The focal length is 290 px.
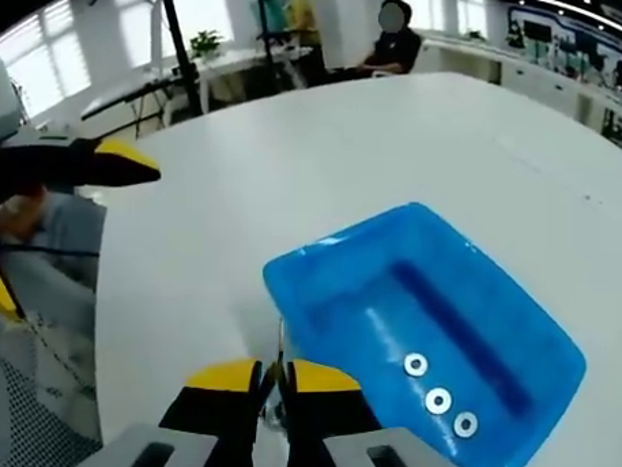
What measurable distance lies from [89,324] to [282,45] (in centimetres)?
228.2

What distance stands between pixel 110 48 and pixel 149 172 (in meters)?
4.062

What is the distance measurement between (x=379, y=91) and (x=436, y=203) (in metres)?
0.485

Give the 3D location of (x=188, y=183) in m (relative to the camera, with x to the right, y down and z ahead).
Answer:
(-0.164, -0.068, 0.356)

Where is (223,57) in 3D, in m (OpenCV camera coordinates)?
(-0.732, -1.570, 2.124)

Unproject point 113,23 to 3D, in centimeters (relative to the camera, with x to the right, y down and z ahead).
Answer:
(-241.0, -269.5, 225.2)

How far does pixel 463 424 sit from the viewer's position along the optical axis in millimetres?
122

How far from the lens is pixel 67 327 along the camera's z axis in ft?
0.541

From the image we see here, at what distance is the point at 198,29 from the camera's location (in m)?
2.891

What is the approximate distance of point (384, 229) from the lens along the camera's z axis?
0.633ft

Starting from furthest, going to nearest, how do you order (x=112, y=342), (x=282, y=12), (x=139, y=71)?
(x=139, y=71)
(x=282, y=12)
(x=112, y=342)

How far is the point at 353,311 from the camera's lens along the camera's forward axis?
0.633 ft

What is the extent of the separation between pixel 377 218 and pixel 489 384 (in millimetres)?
137

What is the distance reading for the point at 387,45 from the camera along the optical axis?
5.490 ft

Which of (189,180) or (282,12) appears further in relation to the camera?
(282,12)

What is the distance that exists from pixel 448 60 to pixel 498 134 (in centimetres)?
278.6

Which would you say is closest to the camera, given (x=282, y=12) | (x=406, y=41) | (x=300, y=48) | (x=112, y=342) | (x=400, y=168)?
(x=112, y=342)

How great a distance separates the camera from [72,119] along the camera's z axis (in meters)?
2.644

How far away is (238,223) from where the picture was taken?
0.919 ft

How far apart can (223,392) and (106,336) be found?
177 millimetres

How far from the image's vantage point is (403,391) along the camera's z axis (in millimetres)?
146

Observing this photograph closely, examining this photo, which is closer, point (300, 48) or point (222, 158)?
point (222, 158)

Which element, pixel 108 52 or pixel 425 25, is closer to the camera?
pixel 108 52
